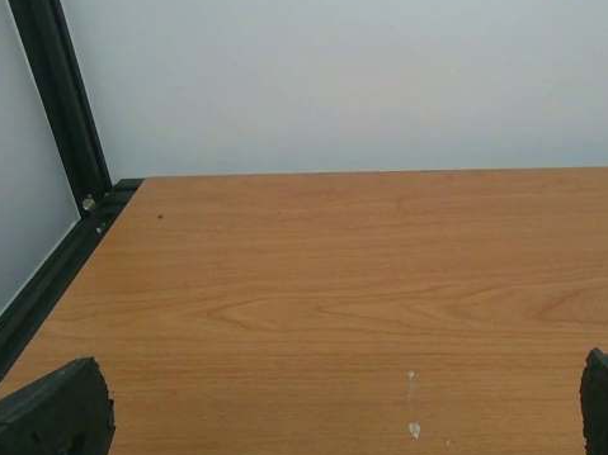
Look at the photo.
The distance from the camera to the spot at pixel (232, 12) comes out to 44cm.
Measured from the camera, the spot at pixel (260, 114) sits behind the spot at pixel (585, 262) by 15cm.
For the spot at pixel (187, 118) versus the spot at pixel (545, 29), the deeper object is the spot at pixel (187, 118).
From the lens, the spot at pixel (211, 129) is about 50cm away.
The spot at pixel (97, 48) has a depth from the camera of 47cm.
